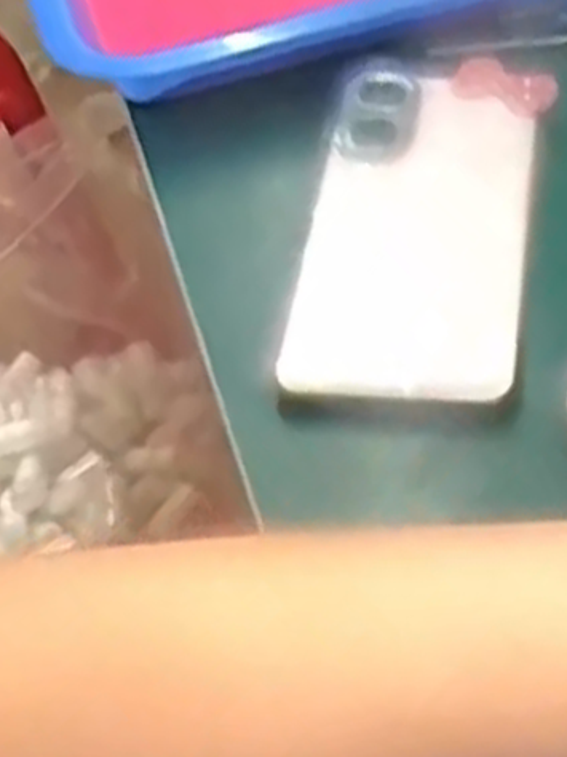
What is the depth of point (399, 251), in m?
0.450
